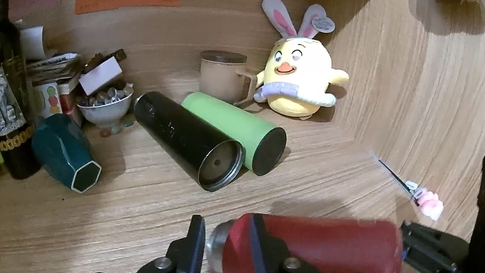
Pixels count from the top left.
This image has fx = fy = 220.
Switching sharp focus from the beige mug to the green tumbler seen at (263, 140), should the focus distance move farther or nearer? Nearer.
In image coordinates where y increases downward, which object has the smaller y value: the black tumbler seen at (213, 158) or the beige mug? The beige mug.
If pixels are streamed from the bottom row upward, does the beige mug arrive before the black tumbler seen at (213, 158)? No.
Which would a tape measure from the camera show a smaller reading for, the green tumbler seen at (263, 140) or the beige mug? The green tumbler.
